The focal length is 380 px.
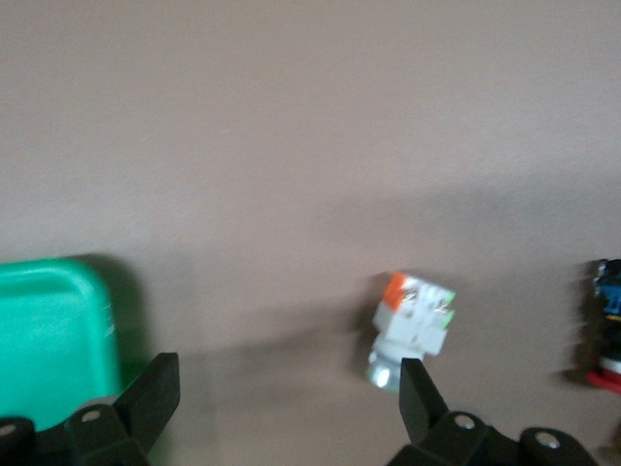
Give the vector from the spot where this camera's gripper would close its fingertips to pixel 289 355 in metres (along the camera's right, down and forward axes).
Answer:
(-0.005, 0.011, 0.068)

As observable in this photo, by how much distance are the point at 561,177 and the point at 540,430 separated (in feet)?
0.60

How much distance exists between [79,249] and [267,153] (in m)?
0.13

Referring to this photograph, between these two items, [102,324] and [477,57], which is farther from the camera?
[477,57]

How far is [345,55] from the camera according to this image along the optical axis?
0.23 metres

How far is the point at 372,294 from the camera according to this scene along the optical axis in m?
0.23

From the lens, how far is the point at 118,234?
8.90 inches

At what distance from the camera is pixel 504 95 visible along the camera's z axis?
0.23 meters

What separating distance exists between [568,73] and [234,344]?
0.26 m

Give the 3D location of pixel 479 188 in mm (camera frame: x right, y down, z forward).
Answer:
(102, -30, 231)

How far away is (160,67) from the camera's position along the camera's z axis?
8.80 inches

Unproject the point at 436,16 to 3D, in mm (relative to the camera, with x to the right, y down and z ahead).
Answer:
(74, -133, 226)

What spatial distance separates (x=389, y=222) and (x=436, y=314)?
0.203ft

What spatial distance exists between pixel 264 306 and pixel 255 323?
1.2 cm

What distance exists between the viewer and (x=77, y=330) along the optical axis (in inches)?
8.90

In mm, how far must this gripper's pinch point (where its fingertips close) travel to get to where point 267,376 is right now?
75

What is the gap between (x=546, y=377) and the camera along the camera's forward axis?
0.24 metres

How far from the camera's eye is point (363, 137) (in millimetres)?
228

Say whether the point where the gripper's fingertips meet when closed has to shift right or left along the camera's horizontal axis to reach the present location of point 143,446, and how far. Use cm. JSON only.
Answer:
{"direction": "left", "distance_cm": 4.4}

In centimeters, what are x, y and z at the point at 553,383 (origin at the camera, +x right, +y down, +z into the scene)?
(15.3, 9.3, 23.7)

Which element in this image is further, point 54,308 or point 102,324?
point 54,308

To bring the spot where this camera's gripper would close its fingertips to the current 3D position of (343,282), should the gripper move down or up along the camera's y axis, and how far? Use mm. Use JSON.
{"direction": "up", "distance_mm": 34}

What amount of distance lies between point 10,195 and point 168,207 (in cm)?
9.5

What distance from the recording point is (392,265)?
23.2cm
